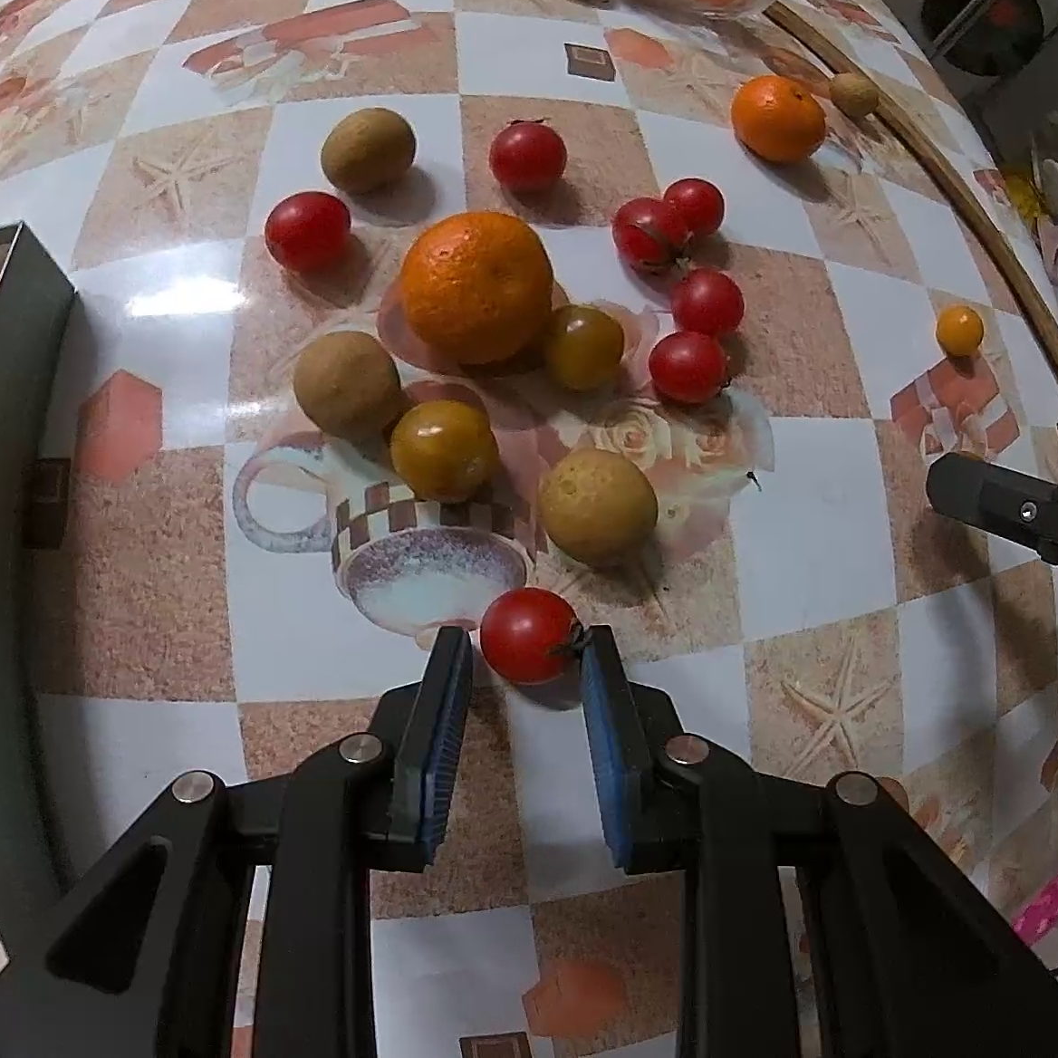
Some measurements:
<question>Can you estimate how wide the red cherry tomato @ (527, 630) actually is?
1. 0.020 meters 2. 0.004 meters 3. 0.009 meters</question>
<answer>1. 0.020 meters</answer>
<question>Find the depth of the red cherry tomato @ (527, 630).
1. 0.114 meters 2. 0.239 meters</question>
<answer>1. 0.114 meters</answer>
